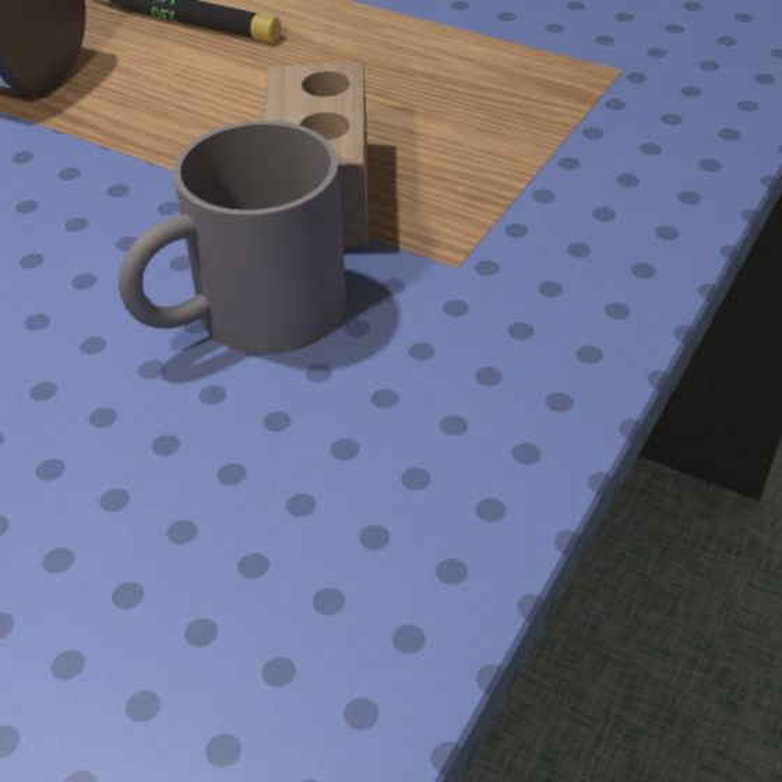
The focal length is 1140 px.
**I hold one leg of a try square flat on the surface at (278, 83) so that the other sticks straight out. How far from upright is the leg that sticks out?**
0°

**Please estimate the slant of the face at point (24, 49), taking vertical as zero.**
0°

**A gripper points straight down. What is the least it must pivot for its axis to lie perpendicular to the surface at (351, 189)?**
90°

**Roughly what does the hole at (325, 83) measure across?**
2.5 cm

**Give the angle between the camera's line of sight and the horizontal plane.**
45°

